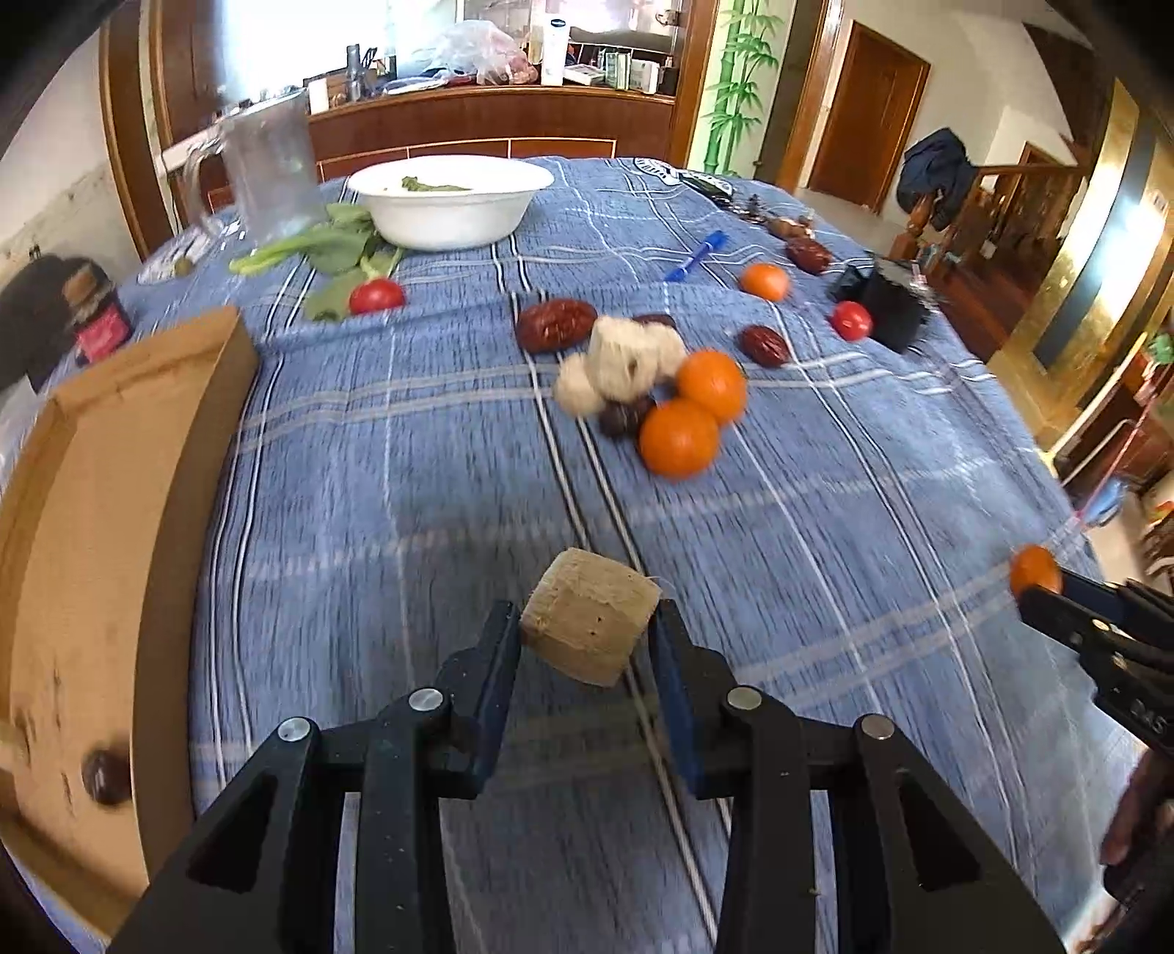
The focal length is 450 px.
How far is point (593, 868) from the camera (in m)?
0.100
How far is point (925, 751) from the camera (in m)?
0.118
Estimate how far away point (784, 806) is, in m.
0.049
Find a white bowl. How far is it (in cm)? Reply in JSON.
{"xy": [450, 199], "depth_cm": 22.5}
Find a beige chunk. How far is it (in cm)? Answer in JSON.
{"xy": [588, 626], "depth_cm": 10.8}
